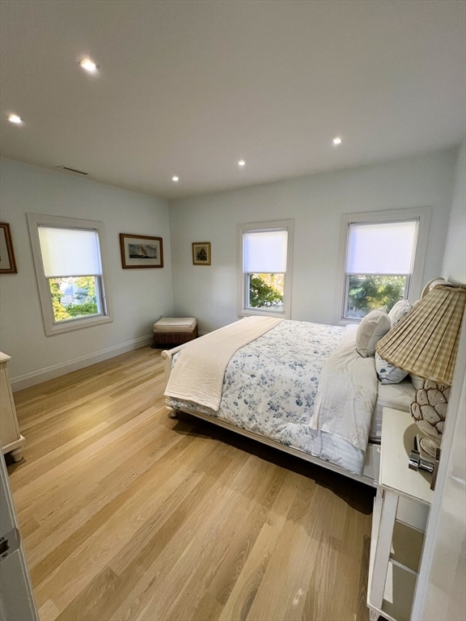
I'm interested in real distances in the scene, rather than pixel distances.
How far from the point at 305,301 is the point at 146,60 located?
3.06 meters

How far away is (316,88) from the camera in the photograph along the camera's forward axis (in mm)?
1669

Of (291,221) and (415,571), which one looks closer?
(415,571)

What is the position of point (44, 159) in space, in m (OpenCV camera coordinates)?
(-2.08, -1.67, 2.80)

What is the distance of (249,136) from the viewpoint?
229 cm

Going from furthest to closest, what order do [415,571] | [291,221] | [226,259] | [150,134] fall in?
[226,259] → [291,221] → [150,134] → [415,571]

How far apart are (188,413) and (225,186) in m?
3.22

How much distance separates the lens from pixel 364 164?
119 inches

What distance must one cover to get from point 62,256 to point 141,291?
1301 millimetres

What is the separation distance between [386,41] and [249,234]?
282cm

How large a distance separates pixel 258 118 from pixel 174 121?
679 millimetres

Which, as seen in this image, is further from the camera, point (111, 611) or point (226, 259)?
point (226, 259)

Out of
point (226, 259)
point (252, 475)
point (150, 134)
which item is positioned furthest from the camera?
point (226, 259)

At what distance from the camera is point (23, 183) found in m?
2.92

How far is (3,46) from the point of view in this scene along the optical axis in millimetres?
1312

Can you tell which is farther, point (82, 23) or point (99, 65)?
point (99, 65)

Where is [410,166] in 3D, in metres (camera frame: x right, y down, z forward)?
(2.00, -1.63, 2.84)

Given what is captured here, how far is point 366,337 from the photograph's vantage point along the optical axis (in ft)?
6.60

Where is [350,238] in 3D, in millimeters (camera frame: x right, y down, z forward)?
(1549, -953, 3322)

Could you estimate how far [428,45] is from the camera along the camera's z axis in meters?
1.33

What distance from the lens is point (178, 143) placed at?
2416 millimetres

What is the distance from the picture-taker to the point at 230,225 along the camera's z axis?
413 cm

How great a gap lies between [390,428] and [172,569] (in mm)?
1299
